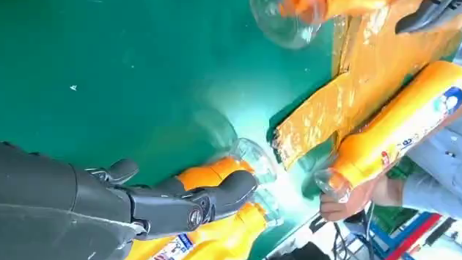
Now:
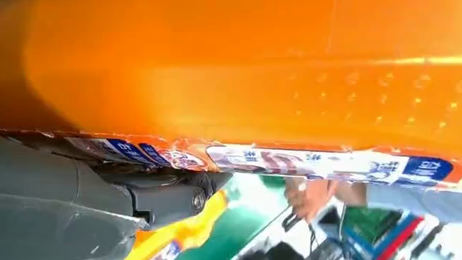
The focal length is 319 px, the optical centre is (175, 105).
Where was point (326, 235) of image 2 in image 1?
[350, 231]
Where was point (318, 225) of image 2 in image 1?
[344, 223]
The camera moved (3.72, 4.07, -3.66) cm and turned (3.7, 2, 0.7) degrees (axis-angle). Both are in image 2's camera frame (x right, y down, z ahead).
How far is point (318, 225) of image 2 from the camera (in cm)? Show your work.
Same point in image 1: (344, 223)
Lens distortion: small
Without the rotation = (344, 223) rotated by (-3.7, -2, -0.7) degrees = (336, 243)
Shift in x = 336 - 318 = 18 px
Pixels from centre = 336 - 175 = 161 px
Depth = (focal length * move right - pixels from centre * move ahead) / shift = (319 * 3.72 - 161 * (-3.66)) / 18 = (1186.68 - (-589.26)) / 18 = 1775.94 / 18 = 98.7 cm
